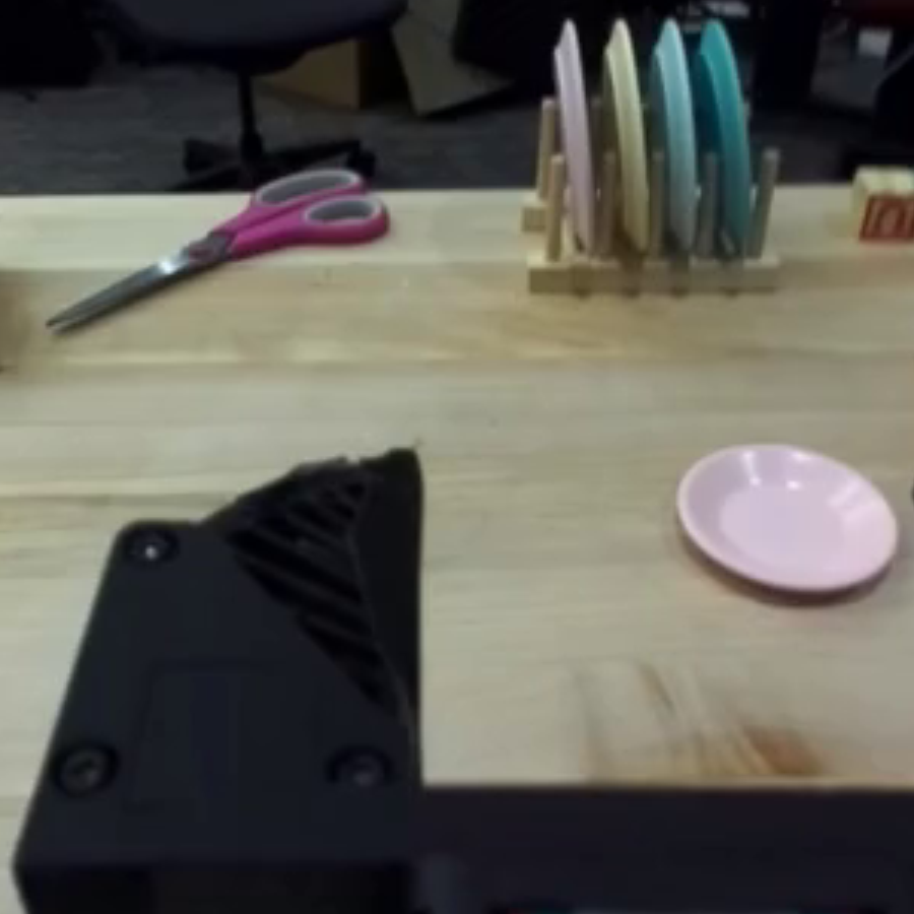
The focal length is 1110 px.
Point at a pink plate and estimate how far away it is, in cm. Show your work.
Position in the image: (781, 513)
Edge pixels: (680, 482), (891, 553)
Apparent size = √((891 − 680)² + (553 − 482)²) = 223 px
Real size ≈ 7.9 cm
Depth = focal length × real size / apparent size = 1110 × 7.9 / 223 = 39.3 cm
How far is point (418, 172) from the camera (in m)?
2.615
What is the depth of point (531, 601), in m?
0.398
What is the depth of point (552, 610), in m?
0.394
